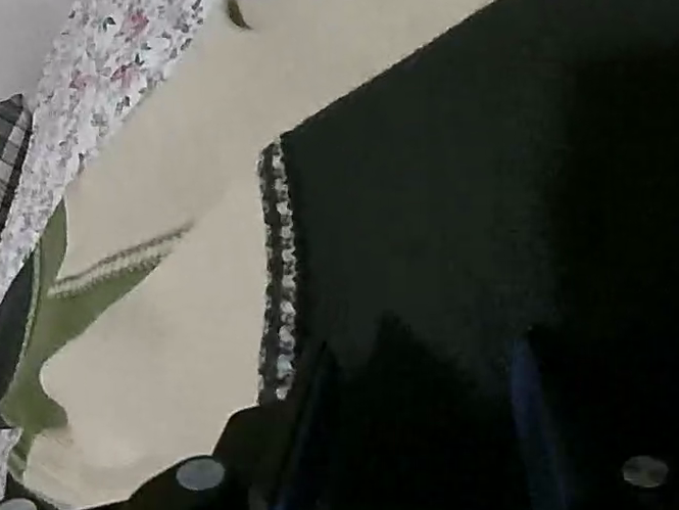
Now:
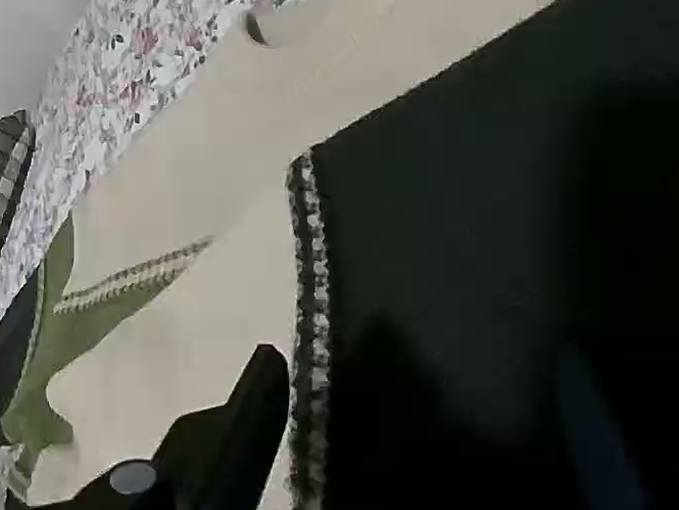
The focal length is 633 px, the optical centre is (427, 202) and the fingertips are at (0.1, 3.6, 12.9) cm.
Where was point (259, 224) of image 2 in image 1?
[234, 210]
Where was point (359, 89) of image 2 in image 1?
[330, 75]
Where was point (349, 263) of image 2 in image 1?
[316, 251]
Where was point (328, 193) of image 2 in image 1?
[297, 181]
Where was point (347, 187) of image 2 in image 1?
[315, 175]
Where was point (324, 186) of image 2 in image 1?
[293, 174]
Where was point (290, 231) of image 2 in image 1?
[261, 218]
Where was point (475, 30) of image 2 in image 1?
[440, 14]
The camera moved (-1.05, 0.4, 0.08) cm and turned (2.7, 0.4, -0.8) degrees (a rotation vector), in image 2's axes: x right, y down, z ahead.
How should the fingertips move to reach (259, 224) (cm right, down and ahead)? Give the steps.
Same point in image 1: (234, 210)
Lens distortion: too large to triangulate
Depth ≈ 19.5 cm
Right of the camera = (x − centre x) × depth / focal length = (259 − 427) × 19.5 / 633 = -5.2 cm
Down from the camera = (y − centre y) × depth / focal length = (224 − 202) × 19.5 / 633 = 0.7 cm
From the fingertips = (right, down, depth) − fingertips = (-5.2, 0.7, 19.5) − (0.1, 3.6, 12.9) = (-5.3, -2.9, 6.6) cm
If I closed now, would that point be between the fingertips? no
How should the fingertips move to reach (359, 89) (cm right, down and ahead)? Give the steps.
Same point in image 1: (330, 75)
Lens distortion: small
Corrected for the turn = (330, 75) rotated by (-2.7, -0.4, 0.8) degrees = (328, 104)
Shift in x = 328 − 359 = -31 px
Pixels from centre = 328 − 427 = -99 px
Depth = (focal length × move right − pixels from centre × move ahead) / shift = (633 × (-1.05) − (-99) × 0.08) / (-31) = (-664.65 − (-7.92)) / (-31) = -656.73 / (-31) = 21.2 cm
Right of the camera = (x − centre x) × depth / focal length = (359 − 427) × 21.2 / 633 = -2.3 cm
Down from the camera = (y − centre y) × depth / focal length = (89 − 202) × 21.2 / 633 = -3.8 cm
From the fingertips = (right, down, depth) − fingertips = (-2.3, -3.8, 21.2) − (0.1, 3.6, 12.9) = (-2.4, -7.4, 8.3) cm
If I closed now, would that point be between the fingertips? no
